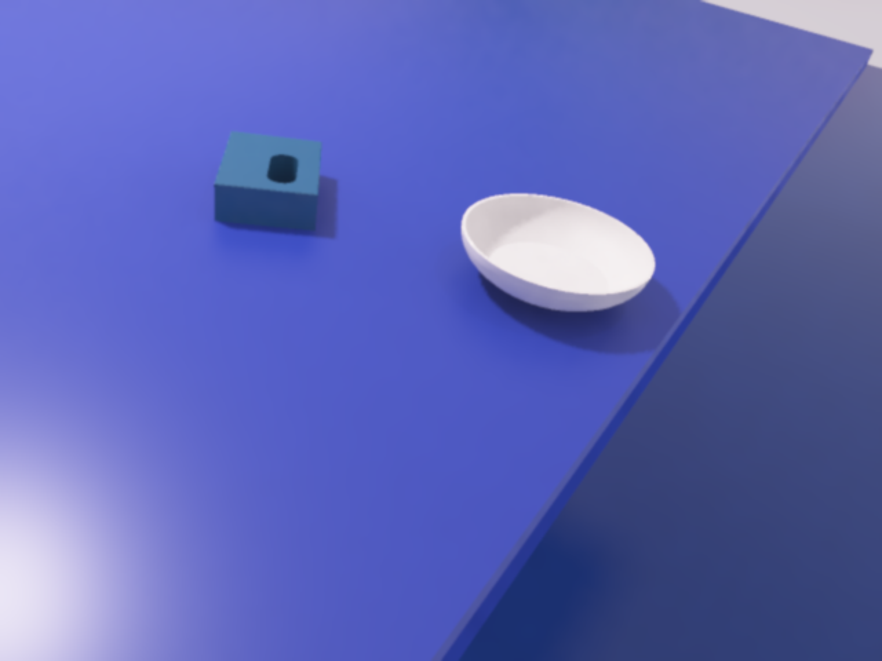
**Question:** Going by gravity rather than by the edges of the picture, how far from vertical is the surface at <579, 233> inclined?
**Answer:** 45 deg

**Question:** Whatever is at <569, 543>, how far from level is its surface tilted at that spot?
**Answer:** 0 deg

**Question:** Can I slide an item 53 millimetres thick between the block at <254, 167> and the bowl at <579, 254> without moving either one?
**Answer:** yes

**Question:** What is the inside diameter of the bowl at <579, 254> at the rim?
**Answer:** 99 millimetres

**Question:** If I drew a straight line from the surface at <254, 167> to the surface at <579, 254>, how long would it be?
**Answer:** 188 millimetres

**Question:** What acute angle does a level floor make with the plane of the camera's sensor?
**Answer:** 55 deg

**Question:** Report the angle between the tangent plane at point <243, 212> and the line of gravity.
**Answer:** 0 deg

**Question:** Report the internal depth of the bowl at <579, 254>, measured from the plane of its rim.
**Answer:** 21 millimetres

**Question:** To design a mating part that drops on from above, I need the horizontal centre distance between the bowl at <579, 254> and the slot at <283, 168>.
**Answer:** 156 millimetres

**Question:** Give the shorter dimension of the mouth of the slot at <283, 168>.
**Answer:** 16 millimetres

